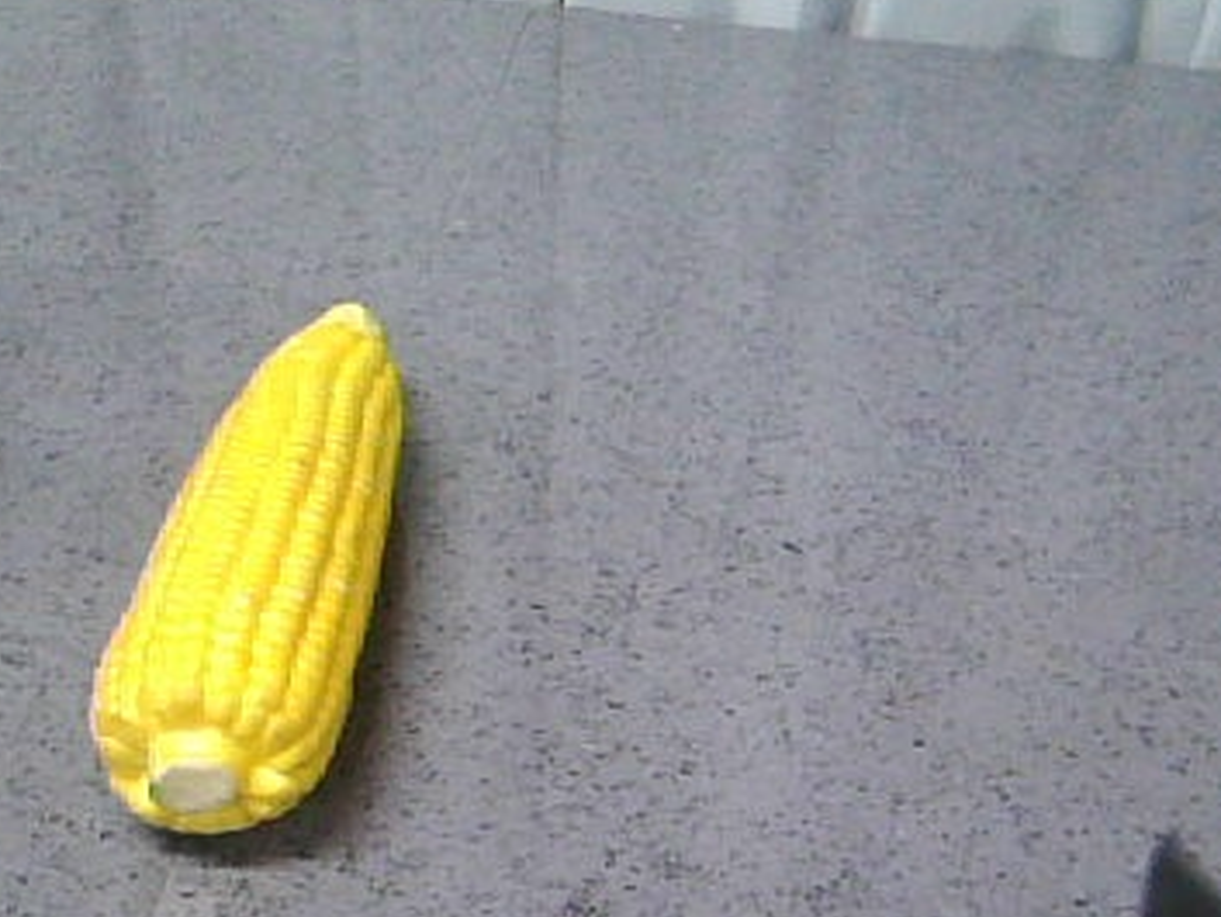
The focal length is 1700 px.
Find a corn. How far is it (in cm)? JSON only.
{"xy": [230, 666], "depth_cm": 32.8}
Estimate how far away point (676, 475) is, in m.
0.466
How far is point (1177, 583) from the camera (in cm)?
44.1
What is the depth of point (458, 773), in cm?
37.4
